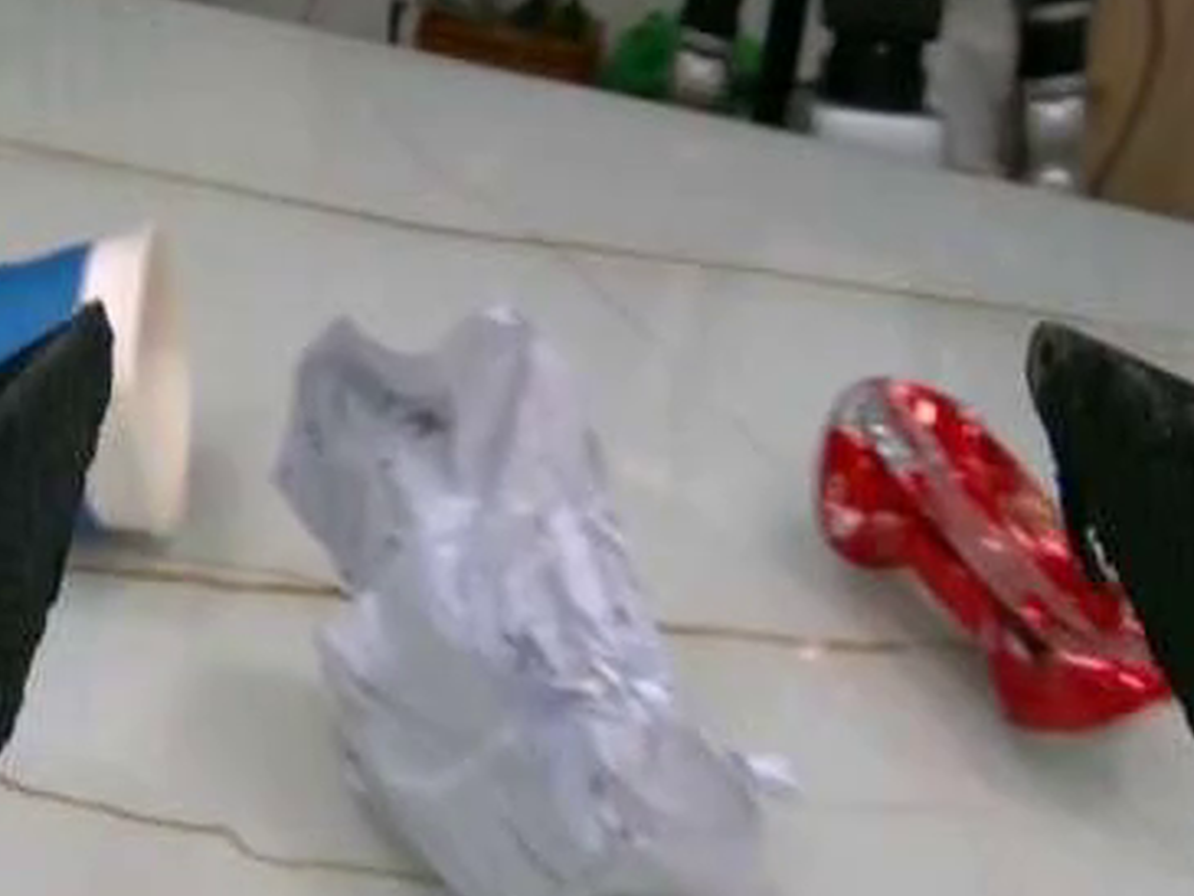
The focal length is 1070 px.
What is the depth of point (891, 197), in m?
0.76
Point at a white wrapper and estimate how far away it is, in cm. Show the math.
Location: (518, 737)
Opposite edges: (341, 721), (628, 572)
Apparent size = sqrt((628 - 341)^2 + (721 - 572)^2) = 323 px
Actual size: about 8.2 cm
Distance = focal length * actual size / apparent size = 1070 * 8.2 / 323 = 27.2 cm
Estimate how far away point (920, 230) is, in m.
0.70
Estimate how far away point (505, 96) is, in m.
0.85
